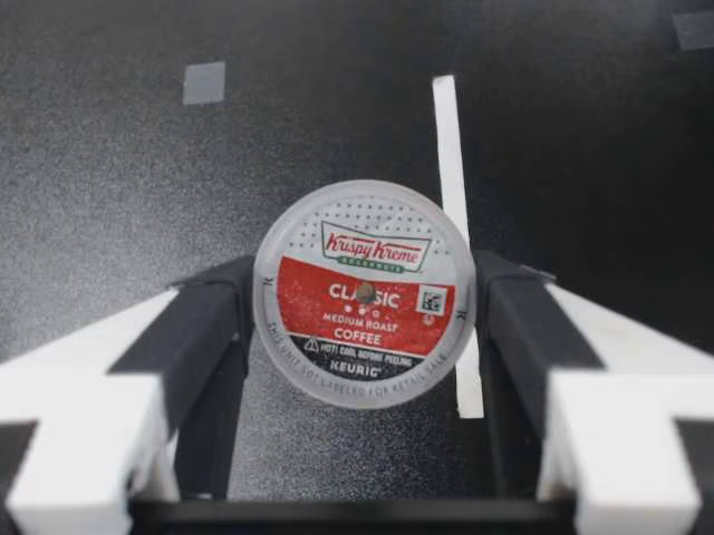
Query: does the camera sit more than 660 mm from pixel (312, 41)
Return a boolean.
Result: false
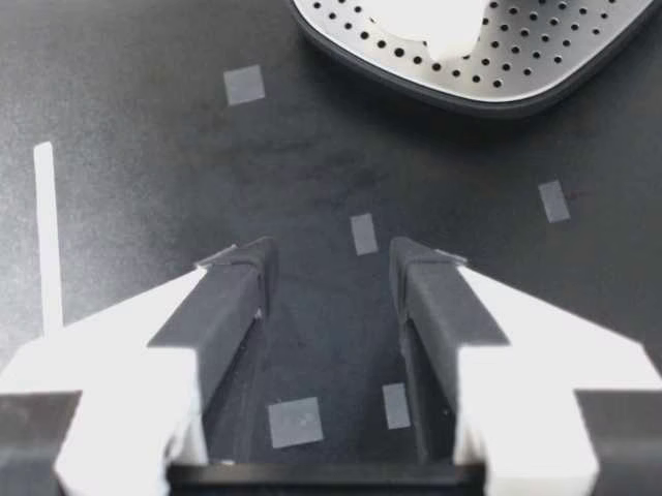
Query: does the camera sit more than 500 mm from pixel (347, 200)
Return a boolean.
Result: false
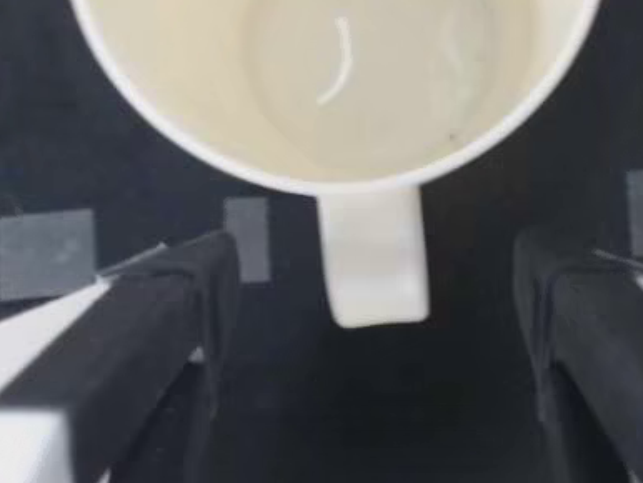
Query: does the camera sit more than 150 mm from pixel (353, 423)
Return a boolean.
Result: true
